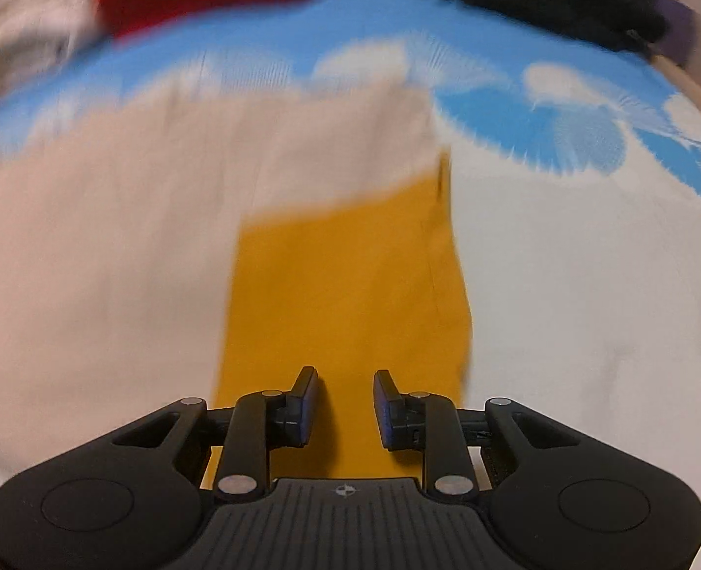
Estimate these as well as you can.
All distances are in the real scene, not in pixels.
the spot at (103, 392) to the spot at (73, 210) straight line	0.223 m.
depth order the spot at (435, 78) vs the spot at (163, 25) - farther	The spot at (163, 25).
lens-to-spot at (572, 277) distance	0.238 m.
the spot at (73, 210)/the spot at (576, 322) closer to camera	The spot at (576, 322).
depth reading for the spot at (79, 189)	0.321 m.
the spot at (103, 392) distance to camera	0.201 m.
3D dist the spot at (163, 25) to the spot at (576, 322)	0.994 m.
